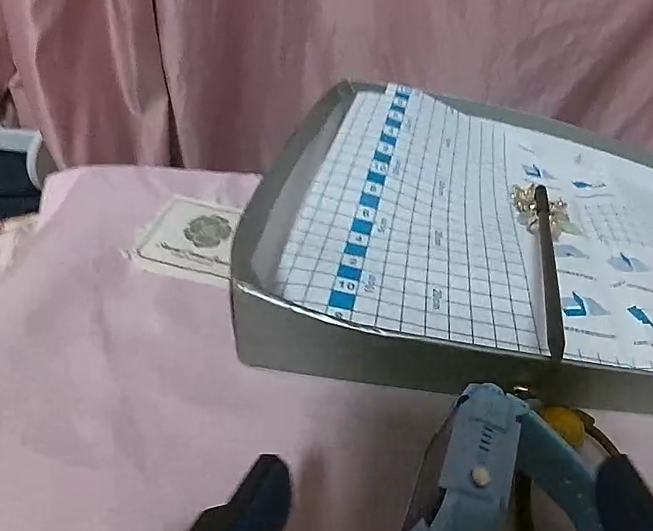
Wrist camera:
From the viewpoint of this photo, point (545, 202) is 25 centimeters away.
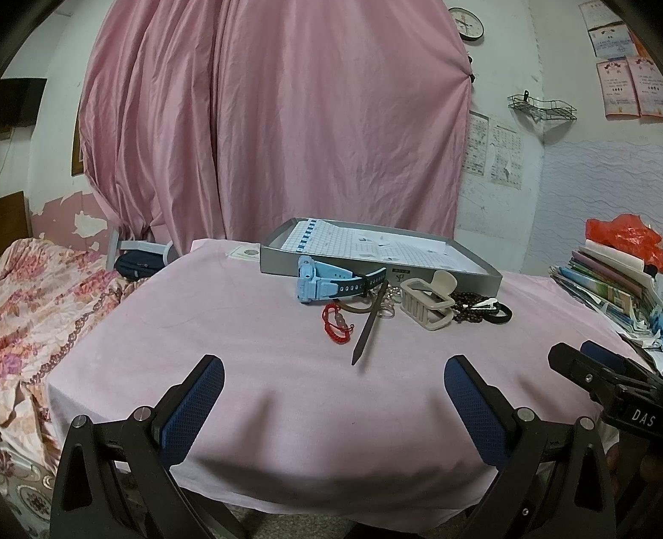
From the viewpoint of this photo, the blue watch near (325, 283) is 25 centimeters away.
